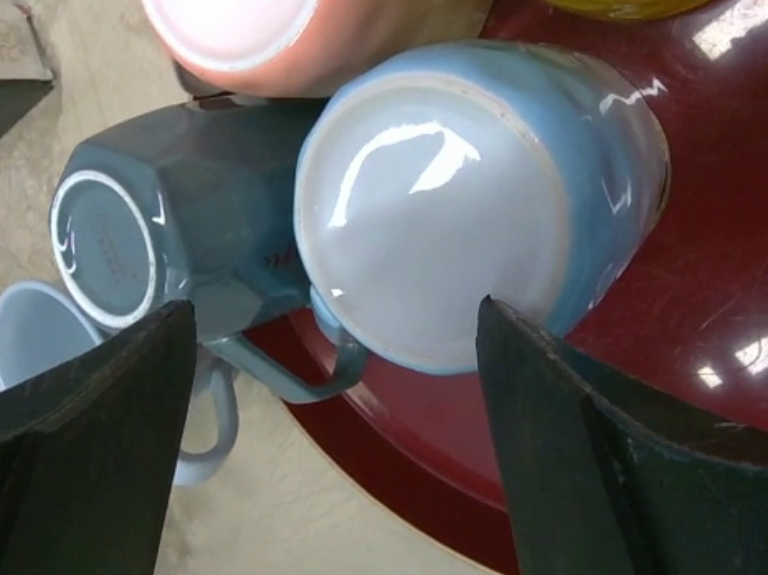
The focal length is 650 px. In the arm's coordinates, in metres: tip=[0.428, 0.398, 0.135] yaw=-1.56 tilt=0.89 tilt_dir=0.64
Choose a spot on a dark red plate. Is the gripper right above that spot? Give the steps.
Dark red plate: at (730, 313)
Where the gripper would land: (376, 300)
Offset right in the image ≈ 0.070 m
Offset up in the image ≈ -0.016 m
Image right, in the arm's axes = (cos(yaw), sin(yaw)) = (cos(-1.56), sin(-1.56)) = (0.011, -1.000)
Image up, in the arm's axes = (-sin(yaw), cos(yaw)) = (1.000, 0.011)
Move = offset right × image right + offset up × image up = 0.070 × (0.011, -1.000) + (-0.016) × (1.000, 0.011) = (-0.015, -0.070) m
Target = tip + move = (0.428, 0.398) + (-0.015, -0.070) = (0.413, 0.328) m
Distance to move = √((-0.015)² + (-0.070)²) = 0.072 m
Lined up (within 0.02 m)? 0.072 ≥ 0.02, so no
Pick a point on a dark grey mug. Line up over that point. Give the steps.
Dark grey mug: at (172, 204)
Where the gripper would land: (376, 300)
Offset right in the image ≈ -0.052 m
Offset up in the image ≈ 0.022 m
Image right, in the arm's axes = (cos(yaw), sin(yaw)) = (cos(-1.56), sin(-1.56)) = (0.011, -1.000)
Image up, in the arm's axes = (-sin(yaw), cos(yaw)) = (1.000, 0.011)
Move = offset right × image right + offset up × image up = -0.052 × (0.011, -1.000) + 0.022 × (1.000, 0.011) = (0.021, 0.052) m
Target = tip + move = (0.428, 0.398) + (0.021, 0.052) = (0.449, 0.450) m
Distance to move = √(0.021² + 0.052²) = 0.056 m
Lined up to begin with (within 0.02 m)? 0.056 ≥ 0.02, so no
